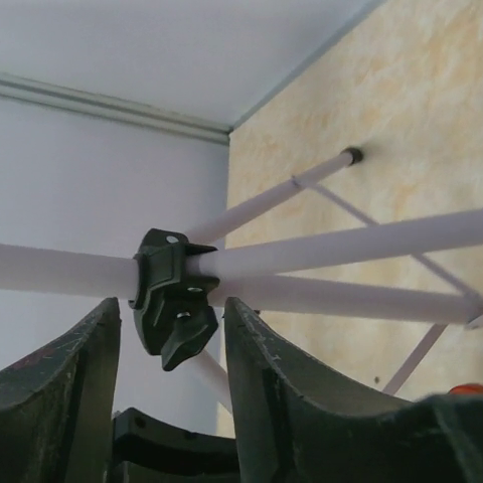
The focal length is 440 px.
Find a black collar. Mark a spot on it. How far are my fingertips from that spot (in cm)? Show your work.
Where the fingertips would meet: pixel (172, 304), depth ≈ 14.9 cm
Black collar: pixel (164, 272), depth ≈ 18.3 cm
Ahead = object depth - fingertip depth = 18.3 - 14.9 = 3.4 cm
Right of the fingertips ≈ -0.4 cm
Down from the fingertips ≈ -0.9 cm
Total distance = √(ahead² + right² + down²) = √(3.4² + (-0.4)² + (-0.9)²) = 3.5 cm
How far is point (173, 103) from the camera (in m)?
0.74
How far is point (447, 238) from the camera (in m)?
0.17
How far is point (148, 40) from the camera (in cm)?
58.9
